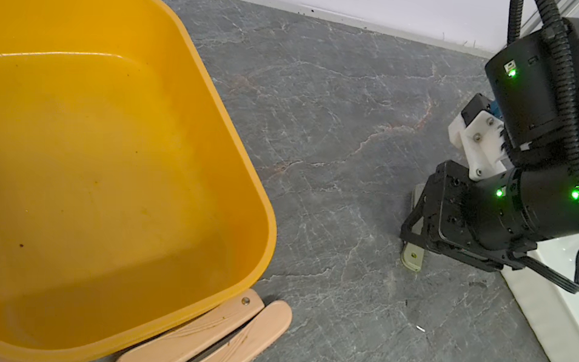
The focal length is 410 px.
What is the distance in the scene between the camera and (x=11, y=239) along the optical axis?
296mm

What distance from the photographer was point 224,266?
1.044 ft

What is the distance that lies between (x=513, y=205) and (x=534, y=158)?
1.29 inches

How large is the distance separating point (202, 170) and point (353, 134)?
0.583 feet

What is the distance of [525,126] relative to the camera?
0.215m

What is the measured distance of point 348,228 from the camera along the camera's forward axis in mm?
388

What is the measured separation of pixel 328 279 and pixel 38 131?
234mm

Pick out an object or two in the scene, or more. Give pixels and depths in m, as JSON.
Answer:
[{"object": "peach knives", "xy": [227, 347], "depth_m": 0.292}]

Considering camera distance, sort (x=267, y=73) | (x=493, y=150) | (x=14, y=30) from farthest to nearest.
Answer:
1. (x=267, y=73)
2. (x=14, y=30)
3. (x=493, y=150)

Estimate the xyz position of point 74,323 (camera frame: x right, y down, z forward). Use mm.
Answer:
(-127, 84, 279)

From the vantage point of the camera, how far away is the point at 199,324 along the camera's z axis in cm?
29.5

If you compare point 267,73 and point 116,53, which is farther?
point 267,73

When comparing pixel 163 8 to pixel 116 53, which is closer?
pixel 163 8

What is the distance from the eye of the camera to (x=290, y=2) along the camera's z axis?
0.541 metres

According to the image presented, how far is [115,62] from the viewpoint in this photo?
0.385 m

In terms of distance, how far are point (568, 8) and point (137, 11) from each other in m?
0.654

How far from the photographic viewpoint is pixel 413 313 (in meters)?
0.363

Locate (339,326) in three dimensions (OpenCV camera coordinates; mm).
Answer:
(43, 115, 334)
